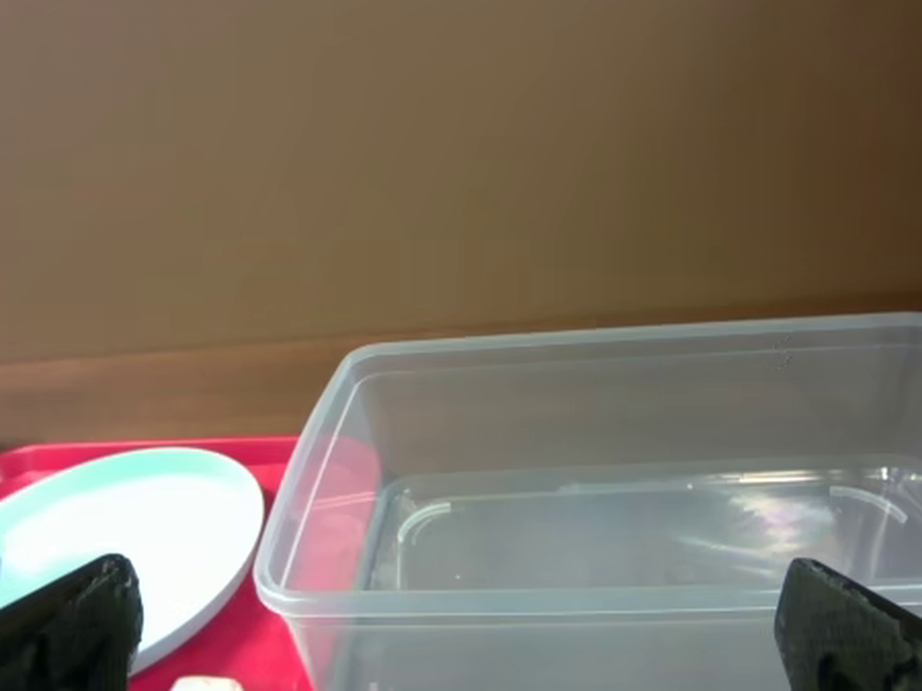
Q: How far in front of the tool tip does the plate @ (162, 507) sit along the approach axis, ignoring sideways offset (centimeters)?
A: 24.9 cm
Q: How far in front of the tool tip does the red tray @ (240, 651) sit along the approach axis, ignoring sideways offset (centimeters)?
A: 15.0 cm
Q: State whether the red tray appears left or right of the gripper.
A: left
